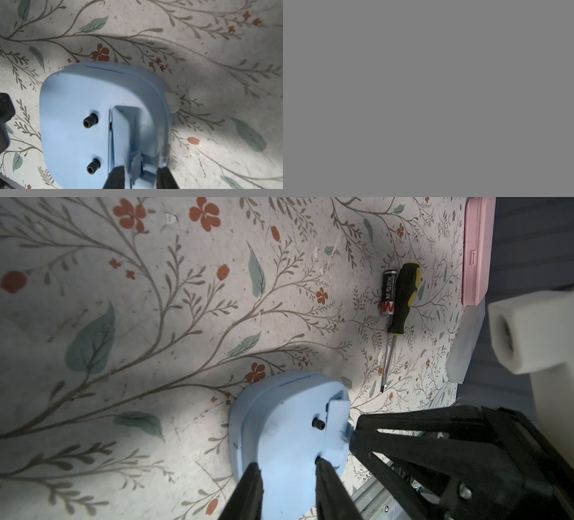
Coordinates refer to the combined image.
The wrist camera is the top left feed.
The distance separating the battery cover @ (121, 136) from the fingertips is 0.02 meters.
